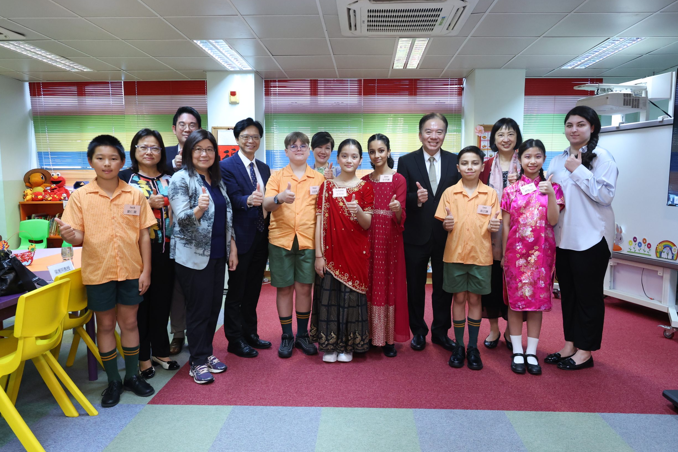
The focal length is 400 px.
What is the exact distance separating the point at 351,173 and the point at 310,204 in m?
0.37

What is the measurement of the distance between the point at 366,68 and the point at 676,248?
390 cm

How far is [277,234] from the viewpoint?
9.04ft

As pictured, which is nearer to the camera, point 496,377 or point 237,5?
point 496,377

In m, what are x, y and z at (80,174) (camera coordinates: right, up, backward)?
(-4.05, 0.81, -6.21)

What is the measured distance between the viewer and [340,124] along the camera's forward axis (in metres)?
6.14

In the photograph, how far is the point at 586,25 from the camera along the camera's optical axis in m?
3.82

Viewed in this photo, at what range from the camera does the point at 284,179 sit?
2.77m

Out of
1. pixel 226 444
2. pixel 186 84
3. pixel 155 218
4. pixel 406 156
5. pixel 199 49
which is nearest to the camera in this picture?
pixel 226 444

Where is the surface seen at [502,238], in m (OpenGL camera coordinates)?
(1.12, -0.09, -2.74)

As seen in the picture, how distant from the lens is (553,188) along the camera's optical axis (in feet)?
8.25

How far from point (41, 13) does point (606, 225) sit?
4.85 m

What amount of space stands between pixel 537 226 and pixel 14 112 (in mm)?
7001

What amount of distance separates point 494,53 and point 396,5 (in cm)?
191

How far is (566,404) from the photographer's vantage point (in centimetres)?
230

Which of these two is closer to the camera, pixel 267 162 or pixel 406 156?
pixel 406 156

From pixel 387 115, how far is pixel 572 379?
14.5 ft

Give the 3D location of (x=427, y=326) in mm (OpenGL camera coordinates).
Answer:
(791, -893, -3566)

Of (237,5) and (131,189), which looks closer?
(131,189)

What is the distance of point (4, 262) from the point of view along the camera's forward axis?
1979 millimetres

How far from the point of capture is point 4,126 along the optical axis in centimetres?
557

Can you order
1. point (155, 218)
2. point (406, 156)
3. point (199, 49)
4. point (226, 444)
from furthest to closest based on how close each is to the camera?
point (199, 49) > point (406, 156) > point (155, 218) > point (226, 444)

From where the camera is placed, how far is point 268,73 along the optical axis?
18.3 feet
